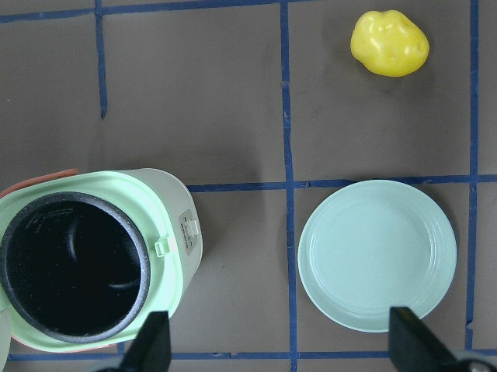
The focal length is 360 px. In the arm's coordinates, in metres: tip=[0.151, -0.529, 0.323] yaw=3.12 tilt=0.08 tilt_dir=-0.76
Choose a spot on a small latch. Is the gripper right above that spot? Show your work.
Small latch: at (161, 246)
Spot straight below the gripper: (275, 219)
Offset right in the image: about -0.102 m
Offset up in the image: about 0.000 m
Image right, in the arm's axes = (cos(yaw), sin(yaw)) = (cos(3.12), sin(3.12)) = (-1.000, 0.022)
Image up, in the arm's axes = (-sin(yaw), cos(yaw)) = (-0.022, -1.000)
Move = offset right * image right + offset up * image up = -0.102 * (-1.000, 0.022) + 0.000 * (-0.022, -1.000) = (0.102, -0.002) m
New position = tip + move = (0.151, -0.529) + (0.102, -0.002) = (0.253, -0.531) m
Length of the move = sqrt(0.102^2 + (-0.002)^2) = 0.102 m
Lined up (within 0.02 m)? 0.102 >= 0.02, so no
